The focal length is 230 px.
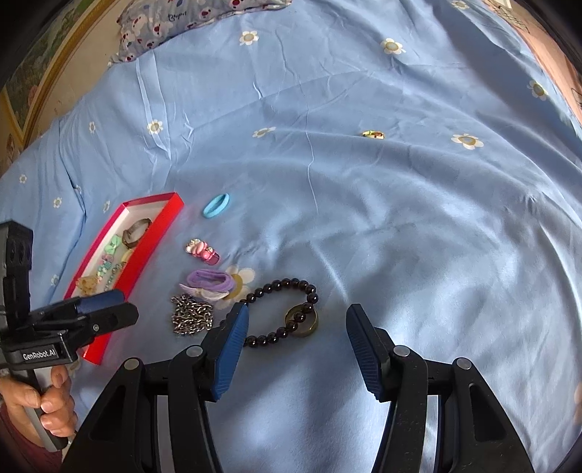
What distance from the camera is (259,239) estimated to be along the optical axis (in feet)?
0.699

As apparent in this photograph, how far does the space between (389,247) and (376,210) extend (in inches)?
1.62

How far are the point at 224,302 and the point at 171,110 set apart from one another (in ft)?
1.772

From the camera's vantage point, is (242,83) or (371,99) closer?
(371,99)

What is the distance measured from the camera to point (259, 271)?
0.616 feet

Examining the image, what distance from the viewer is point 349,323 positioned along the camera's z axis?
104 mm

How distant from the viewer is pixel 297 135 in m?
0.311

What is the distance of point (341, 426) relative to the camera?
0.080m

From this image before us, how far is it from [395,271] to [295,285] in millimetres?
72

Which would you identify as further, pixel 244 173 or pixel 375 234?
pixel 244 173

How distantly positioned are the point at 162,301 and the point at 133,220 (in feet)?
0.884

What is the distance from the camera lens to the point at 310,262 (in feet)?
0.566

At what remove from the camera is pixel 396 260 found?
14.3 cm

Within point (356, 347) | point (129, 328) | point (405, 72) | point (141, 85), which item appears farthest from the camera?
point (141, 85)

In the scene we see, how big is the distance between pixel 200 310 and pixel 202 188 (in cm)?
22.1

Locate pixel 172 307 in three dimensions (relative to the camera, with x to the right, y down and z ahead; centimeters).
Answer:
(-11.7, 6.8, 19.2)

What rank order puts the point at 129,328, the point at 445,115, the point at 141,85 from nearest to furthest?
the point at 129,328, the point at 445,115, the point at 141,85

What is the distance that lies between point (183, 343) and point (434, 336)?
18.4 centimetres

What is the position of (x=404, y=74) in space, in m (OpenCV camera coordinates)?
(0.217, -0.320, 0.312)

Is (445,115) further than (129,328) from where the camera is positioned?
Yes

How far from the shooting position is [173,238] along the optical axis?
28.0cm

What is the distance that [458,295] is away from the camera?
10.6 cm

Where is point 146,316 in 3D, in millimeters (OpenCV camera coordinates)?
(-156, 83, 194)
